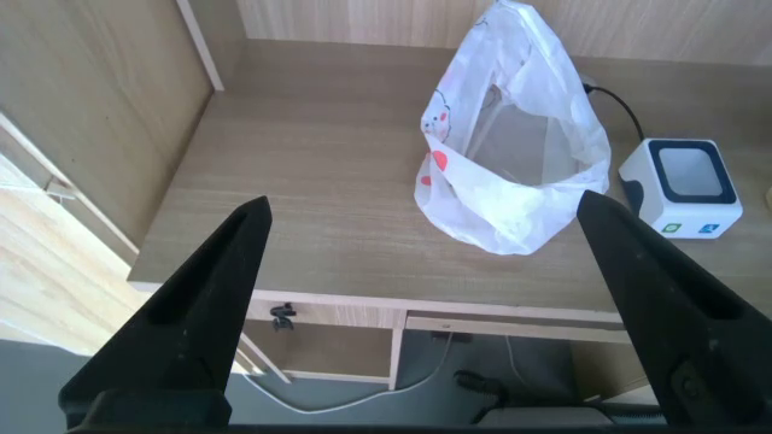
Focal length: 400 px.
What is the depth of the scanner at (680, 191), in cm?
49.0
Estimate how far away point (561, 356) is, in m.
1.087
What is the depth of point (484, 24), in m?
0.503
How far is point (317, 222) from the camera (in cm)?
48.7
